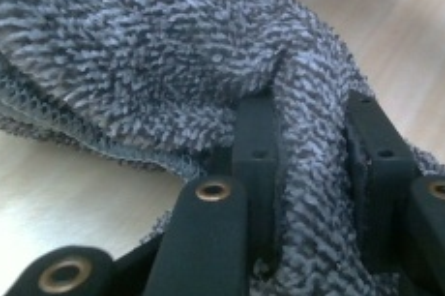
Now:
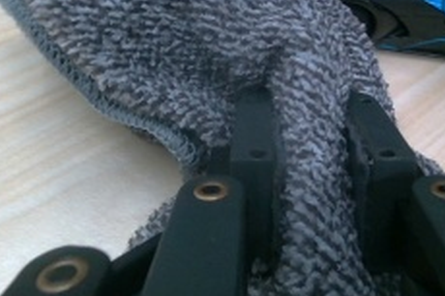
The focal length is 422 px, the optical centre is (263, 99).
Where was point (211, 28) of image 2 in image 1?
moved
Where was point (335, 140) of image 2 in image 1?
moved
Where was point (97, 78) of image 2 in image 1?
moved
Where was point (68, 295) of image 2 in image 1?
on the gripper
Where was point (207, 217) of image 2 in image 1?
on the gripper
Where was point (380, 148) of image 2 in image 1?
on the gripper
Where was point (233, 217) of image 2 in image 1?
on the gripper
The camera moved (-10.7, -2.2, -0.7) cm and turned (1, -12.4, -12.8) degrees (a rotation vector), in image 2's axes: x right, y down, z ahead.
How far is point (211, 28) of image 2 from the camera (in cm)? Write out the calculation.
In image 1: it moved, so can't triangulate
Depth ~ 8.6 cm
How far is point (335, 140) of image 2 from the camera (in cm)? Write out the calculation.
In image 1: it moved, so can't triangulate
Depth ~ 8.3 cm
